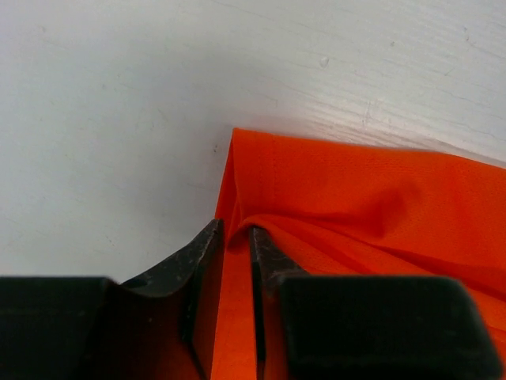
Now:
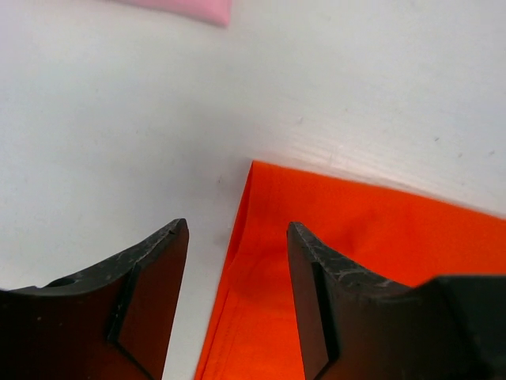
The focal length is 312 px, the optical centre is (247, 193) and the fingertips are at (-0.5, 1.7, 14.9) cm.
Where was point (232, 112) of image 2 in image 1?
[229, 55]
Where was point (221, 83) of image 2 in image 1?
[214, 12]
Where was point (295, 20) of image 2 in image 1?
out of view
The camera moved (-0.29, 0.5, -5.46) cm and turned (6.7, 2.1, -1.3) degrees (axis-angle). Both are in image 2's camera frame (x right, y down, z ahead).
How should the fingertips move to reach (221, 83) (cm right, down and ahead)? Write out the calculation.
Same point in image 1: (214, 12)
Lens distortion: small
With the camera's turn undone = (214, 12) rotated by (-6.7, -2.1, 1.3) degrees = (208, 56)
Parallax in y = 56 - 83 = -27 px
Pixels from centre = 56 - 193 = -137 px
Depth = (focal length × move down - pixels from centre × move ahead) / parallax = (312 × 0.5 - (-137) × (-5.46)) / (-27) = (156 - 748.02) / (-27) = -592.02 / (-27) = 21.9 cm
Right of the camera = (x - centre x) × depth / focal length = (221 - 247) × 21.9 / 312 = -1.8 cm
Down from the camera = (y - centre y) × depth / focal length = (83 - 193) × 21.9 / 312 = -7.7 cm
From the fingertips = (right, down, depth) - fingertips = (-1.8, -7.7, 21.9) - (-0.5, 1.7, 14.9) = (-1.3, -9.4, 7.0) cm
Between the fingers? no
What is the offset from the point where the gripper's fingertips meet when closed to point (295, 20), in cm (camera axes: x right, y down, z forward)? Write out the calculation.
Same point in image 1: out of view, so can't triangulate
Depth ≈ 20.5 cm
Right of the camera = (x - centre x) × depth / focal length = (295 - 247) × 20.5 / 312 = 3.2 cm
Down from the camera = (y - centre y) × depth / focal length = (20 - 193) × 20.5 / 312 = -11.4 cm
From the fingertips = (right, down, depth) - fingertips = (3.2, -11.4, 20.5) - (-0.5, 1.7, 14.9) = (3.7, -13.1, 5.6) cm
Between the fingers? no
